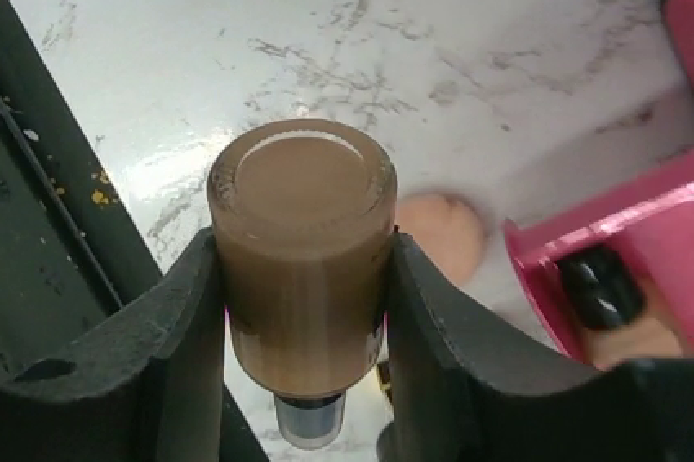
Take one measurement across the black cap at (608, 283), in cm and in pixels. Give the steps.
Real size ≈ 2.2 cm
Opposite edges: (571, 303), (630, 273)
Apparent size = sqrt((630 - 571)^2 + (303 - 273)^2) = 66 px
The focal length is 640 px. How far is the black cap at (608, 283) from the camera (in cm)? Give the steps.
Depth = focal length * real size / apparent size = 640 * 2.2 / 66 = 21.3 cm
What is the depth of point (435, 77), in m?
0.311
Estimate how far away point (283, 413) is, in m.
0.162
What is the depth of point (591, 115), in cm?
32.4
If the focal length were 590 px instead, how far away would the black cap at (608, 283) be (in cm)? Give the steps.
Depth = focal length * real size / apparent size = 590 * 2.2 / 66 = 19.7 cm
